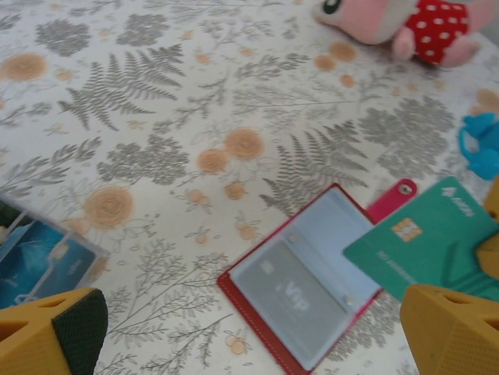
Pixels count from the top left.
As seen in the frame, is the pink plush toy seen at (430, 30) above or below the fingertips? above
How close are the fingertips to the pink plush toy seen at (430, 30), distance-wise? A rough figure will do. 449 mm
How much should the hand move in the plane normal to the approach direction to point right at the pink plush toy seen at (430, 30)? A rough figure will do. right: 232 mm and up: 87 mm
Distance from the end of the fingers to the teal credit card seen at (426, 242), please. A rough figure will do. 85 mm
